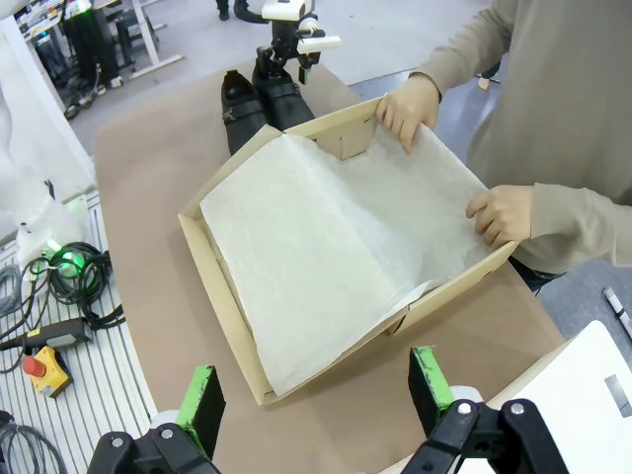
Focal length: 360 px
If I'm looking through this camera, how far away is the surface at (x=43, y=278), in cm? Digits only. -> 65.0
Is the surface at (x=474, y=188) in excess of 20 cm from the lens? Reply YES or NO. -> YES
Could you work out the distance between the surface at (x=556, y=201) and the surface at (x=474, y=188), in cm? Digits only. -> 12.6
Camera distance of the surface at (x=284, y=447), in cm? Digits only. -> 41.8
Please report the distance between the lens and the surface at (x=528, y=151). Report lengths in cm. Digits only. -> 44.9
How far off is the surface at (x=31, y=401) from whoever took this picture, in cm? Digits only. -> 52.9
